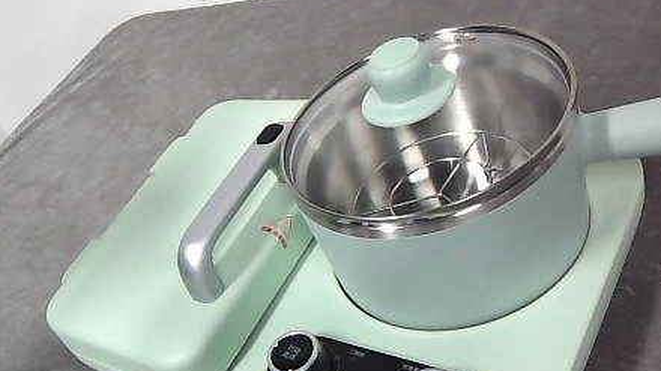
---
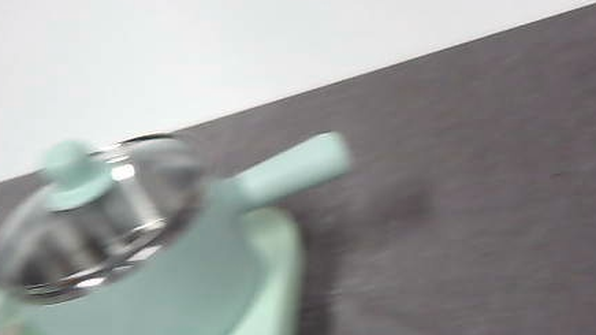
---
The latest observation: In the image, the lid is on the left.
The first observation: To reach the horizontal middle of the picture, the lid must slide left.
